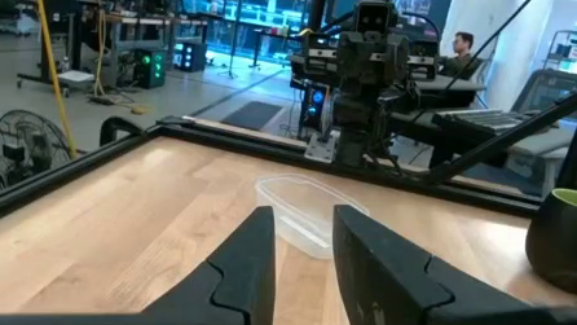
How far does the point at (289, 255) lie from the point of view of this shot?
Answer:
0.47 m
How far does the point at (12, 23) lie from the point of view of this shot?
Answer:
6.03 m
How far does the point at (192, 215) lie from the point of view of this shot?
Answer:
0.52 m
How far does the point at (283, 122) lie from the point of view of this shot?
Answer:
4.92 m
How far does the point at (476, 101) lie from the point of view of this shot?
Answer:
1.48 m
